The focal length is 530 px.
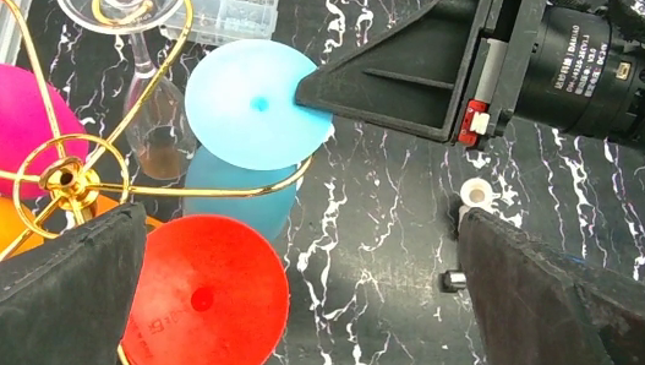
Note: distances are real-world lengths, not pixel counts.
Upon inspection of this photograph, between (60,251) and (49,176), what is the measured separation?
16.2cm

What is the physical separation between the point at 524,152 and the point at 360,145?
213 millimetres

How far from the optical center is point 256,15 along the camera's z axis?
64.8 centimetres

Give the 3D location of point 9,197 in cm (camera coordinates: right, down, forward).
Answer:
(-23.4, 1.1, 38.8)

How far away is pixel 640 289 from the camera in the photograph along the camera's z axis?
0.090m

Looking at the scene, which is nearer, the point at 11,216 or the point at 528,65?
the point at 528,65

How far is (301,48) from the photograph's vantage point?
682 millimetres

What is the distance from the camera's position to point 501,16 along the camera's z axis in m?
0.244

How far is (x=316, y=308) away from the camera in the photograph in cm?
57.8

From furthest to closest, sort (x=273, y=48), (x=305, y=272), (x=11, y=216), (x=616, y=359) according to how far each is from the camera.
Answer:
(x=305, y=272), (x=11, y=216), (x=273, y=48), (x=616, y=359)

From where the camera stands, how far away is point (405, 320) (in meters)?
0.588

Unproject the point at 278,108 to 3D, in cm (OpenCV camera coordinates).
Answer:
(-2.3, -3.8, 27.0)

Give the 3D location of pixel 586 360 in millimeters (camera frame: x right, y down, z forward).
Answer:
(41, 28, 85)

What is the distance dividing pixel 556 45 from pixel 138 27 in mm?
207

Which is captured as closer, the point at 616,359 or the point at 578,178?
the point at 616,359

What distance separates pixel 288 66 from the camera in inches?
10.94

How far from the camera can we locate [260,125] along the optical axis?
26.4cm

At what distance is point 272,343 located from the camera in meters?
0.226

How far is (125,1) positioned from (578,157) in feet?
1.975

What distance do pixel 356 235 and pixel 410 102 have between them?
1.216ft

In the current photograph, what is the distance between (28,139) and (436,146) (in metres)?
0.464

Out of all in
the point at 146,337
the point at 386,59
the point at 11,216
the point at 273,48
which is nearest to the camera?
the point at 146,337

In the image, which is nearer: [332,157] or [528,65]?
[528,65]
